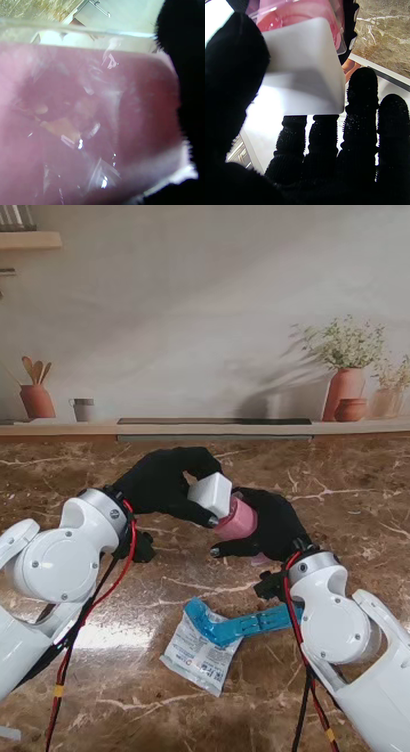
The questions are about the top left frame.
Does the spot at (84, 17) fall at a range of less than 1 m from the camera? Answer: Yes
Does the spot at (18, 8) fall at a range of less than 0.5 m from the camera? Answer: Yes
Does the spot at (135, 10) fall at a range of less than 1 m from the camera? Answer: Yes
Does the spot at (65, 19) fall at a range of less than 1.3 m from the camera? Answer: Yes
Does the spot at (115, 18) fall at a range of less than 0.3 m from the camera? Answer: No
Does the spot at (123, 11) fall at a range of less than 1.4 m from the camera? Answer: Yes
